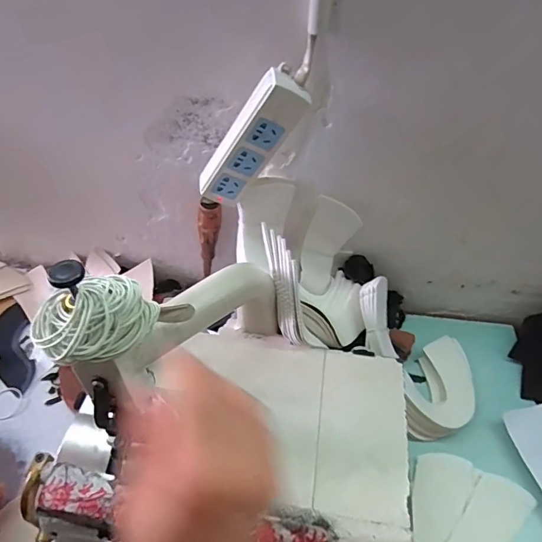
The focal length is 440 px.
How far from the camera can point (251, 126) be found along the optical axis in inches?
18.61

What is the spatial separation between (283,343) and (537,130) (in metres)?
0.37

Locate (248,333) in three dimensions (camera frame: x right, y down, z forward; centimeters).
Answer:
(-2.7, 7.5, 53.0)

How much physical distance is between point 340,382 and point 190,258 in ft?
1.17

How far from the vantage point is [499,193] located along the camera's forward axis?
1.814 ft

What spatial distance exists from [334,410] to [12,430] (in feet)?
1.46

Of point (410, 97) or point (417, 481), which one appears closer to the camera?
point (410, 97)

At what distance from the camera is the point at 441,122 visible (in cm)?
50.0

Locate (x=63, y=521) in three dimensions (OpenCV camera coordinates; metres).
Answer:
(-0.192, 0.231, 0.408)

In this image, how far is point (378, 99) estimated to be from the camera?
0.49m

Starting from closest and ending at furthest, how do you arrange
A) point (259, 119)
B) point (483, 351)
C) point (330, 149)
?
1. point (259, 119)
2. point (330, 149)
3. point (483, 351)

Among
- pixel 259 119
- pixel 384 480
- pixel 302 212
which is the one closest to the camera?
pixel 384 480

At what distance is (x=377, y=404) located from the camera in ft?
1.55

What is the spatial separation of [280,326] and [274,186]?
176 mm

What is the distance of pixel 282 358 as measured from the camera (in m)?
0.50

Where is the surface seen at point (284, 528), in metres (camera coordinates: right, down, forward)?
(0.012, 0.228, 0.392)

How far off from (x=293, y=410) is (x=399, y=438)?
4.36 inches

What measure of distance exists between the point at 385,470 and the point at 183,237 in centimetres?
44.6

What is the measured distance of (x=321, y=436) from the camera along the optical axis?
0.45 m

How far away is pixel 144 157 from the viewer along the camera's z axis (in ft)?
1.90

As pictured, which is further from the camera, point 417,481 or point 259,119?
point 417,481

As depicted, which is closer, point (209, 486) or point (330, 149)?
point (209, 486)

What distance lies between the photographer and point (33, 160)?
60.9 centimetres
